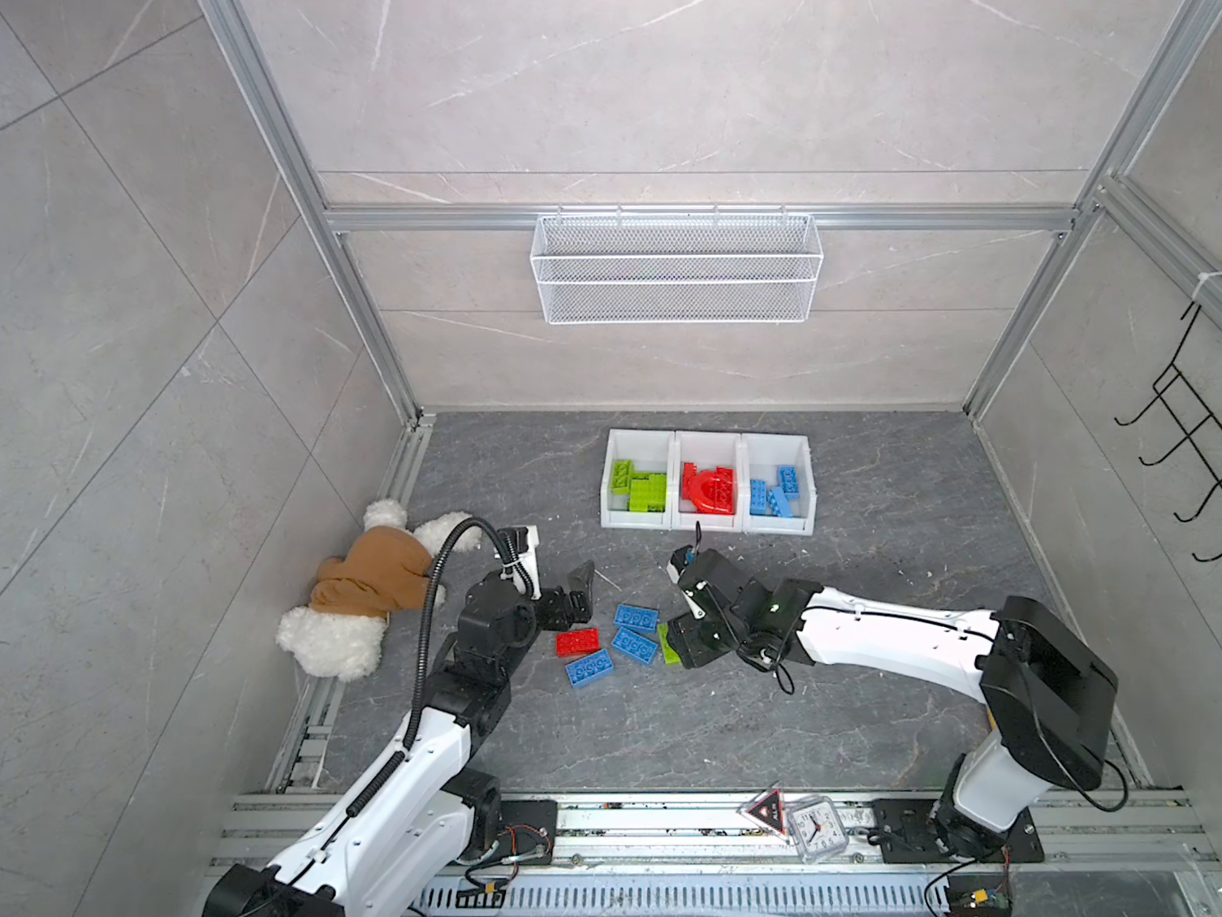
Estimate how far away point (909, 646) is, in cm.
51.3
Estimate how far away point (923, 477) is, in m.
1.125
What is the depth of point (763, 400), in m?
1.263
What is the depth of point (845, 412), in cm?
123.0
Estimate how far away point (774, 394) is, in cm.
125.0
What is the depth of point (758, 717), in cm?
84.5
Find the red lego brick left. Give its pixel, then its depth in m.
(569, 642), 0.893 m
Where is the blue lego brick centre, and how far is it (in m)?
(629, 643), 0.892 m
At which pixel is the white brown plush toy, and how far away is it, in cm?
(376, 581), 88.7 cm
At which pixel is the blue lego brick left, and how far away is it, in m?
(581, 672), 0.872 m
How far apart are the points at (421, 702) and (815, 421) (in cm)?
90.2
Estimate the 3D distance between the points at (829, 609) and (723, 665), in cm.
37.8
